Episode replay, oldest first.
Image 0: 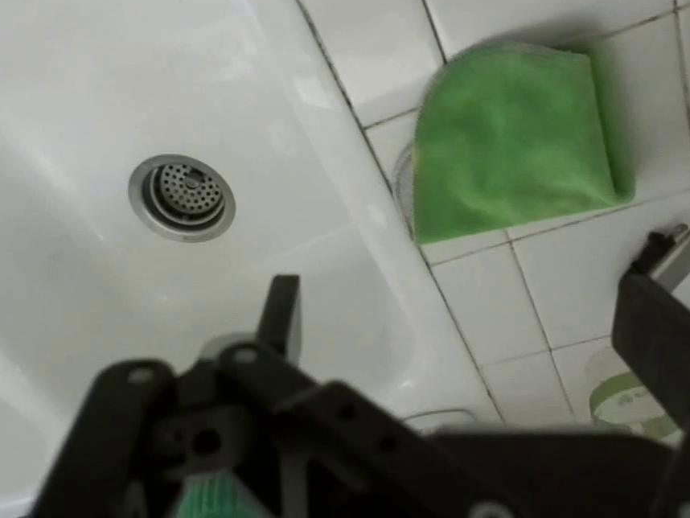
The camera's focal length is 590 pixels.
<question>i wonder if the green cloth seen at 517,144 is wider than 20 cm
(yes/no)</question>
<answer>No</answer>
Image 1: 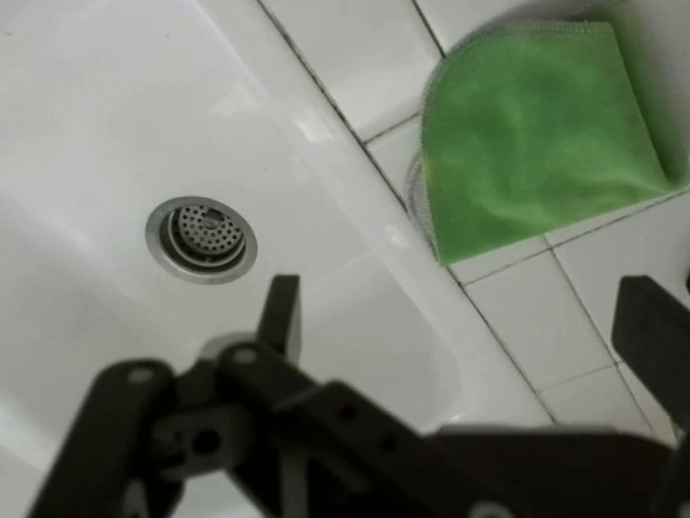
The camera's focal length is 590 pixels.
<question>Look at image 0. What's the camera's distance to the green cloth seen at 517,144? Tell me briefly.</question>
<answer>The green cloth seen at 517,144 sits 31.3 cm from the camera.</answer>
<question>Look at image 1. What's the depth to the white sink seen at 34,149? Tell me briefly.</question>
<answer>The camera is separated from the white sink seen at 34,149 by 52.2 cm.</answer>
